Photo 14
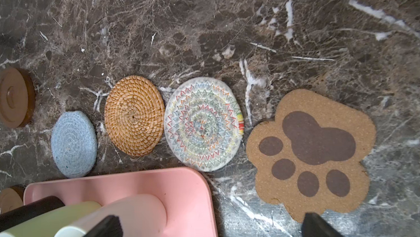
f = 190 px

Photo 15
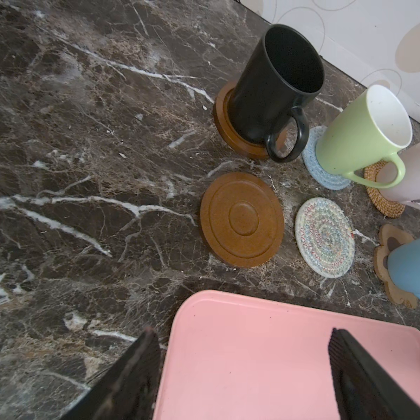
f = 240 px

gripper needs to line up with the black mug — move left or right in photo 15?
right
